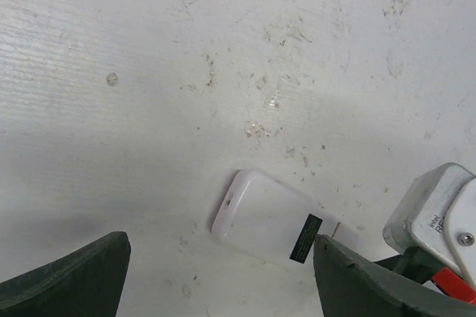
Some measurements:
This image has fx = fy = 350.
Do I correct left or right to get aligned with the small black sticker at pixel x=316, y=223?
right
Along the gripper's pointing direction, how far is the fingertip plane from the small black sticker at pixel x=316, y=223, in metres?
0.084
